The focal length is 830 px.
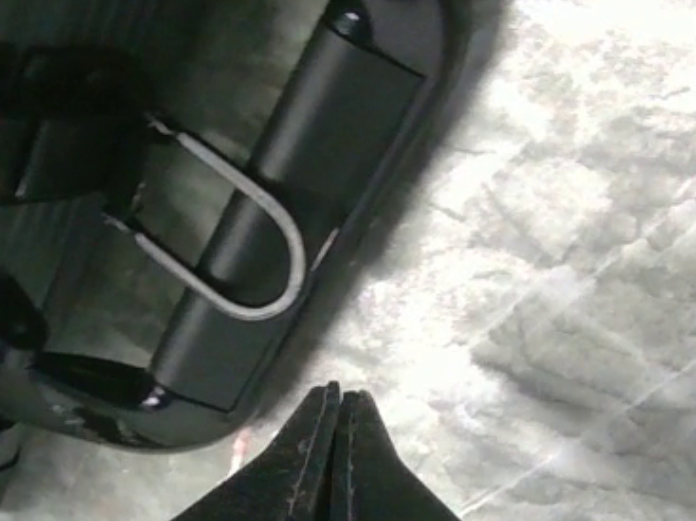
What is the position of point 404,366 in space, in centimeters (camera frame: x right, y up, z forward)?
(1.3, -2.3, 17.9)

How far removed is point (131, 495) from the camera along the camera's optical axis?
0.769 feet

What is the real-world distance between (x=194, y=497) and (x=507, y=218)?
0.391 feet

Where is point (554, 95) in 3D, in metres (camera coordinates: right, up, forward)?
(0.038, 0.030, 0.152)

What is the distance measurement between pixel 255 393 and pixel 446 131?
7.3cm

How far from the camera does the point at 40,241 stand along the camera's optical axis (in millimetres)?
187

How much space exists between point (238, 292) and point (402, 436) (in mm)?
49

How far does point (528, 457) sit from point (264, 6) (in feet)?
0.367

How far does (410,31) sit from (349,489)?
0.087 metres

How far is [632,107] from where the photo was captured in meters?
0.145

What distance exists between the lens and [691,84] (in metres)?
0.140

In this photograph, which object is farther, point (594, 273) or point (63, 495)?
point (63, 495)

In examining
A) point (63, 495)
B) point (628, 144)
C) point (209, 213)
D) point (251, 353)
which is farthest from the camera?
point (63, 495)

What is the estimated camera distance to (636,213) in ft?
0.485

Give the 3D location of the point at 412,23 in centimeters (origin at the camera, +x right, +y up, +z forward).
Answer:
(1.2, 4.2, 14.7)

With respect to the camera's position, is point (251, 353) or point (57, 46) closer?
point (57, 46)

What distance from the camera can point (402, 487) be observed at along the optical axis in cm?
9.5

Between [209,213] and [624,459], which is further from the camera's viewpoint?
[209,213]

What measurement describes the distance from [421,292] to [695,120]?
6.3 cm

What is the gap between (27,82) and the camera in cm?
15.1

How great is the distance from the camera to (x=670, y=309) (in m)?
0.147

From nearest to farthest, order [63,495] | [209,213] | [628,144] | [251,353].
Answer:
[628,144] → [251,353] → [209,213] → [63,495]

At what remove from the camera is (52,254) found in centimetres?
19.3
